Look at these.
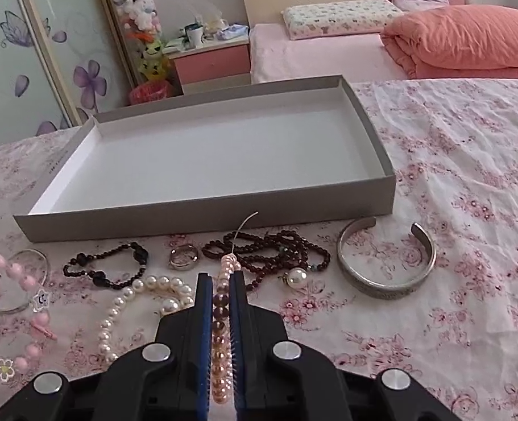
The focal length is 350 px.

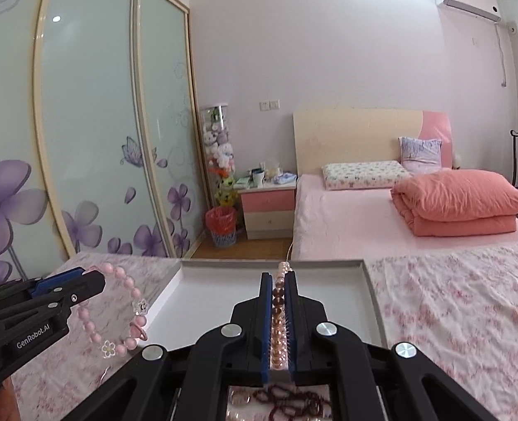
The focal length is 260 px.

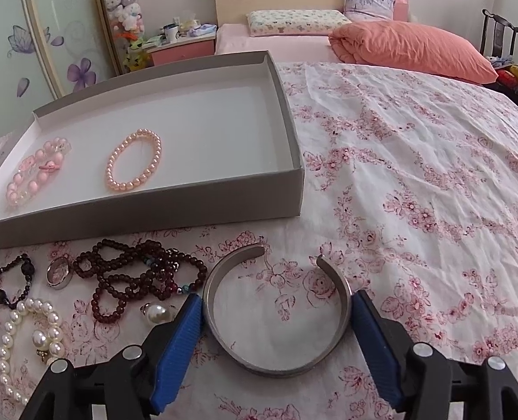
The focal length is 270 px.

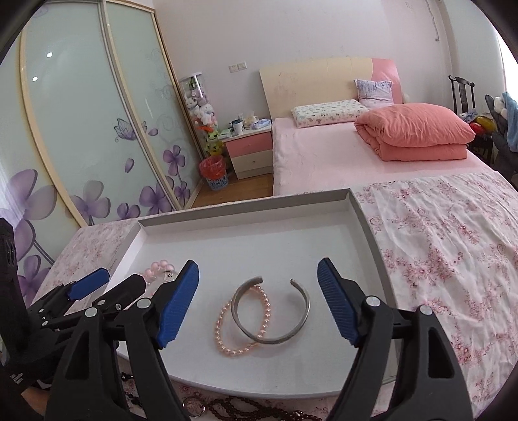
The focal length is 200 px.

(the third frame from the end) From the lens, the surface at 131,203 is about 140 cm away.
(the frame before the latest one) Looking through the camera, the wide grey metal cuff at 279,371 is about 10 cm away.
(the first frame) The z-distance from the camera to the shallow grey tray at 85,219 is 26 cm.
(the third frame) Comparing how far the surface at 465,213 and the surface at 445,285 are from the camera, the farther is the surface at 465,213.
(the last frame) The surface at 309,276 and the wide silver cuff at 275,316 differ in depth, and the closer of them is the wide silver cuff at 275,316.
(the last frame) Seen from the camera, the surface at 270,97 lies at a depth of 173 cm.
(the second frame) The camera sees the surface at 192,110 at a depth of 216 cm.
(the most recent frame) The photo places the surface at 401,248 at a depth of 17 cm.
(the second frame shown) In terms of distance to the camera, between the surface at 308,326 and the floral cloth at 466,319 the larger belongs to the floral cloth at 466,319.
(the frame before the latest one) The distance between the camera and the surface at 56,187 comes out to 19 cm.
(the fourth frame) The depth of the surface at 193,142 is 205 cm.
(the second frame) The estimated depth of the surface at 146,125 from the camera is 146 cm.
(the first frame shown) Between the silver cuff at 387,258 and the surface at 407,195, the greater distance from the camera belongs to the surface at 407,195.
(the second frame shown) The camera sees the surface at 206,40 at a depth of 198 cm.
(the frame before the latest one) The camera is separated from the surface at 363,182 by 17 cm.
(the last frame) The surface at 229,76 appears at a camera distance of 168 cm.
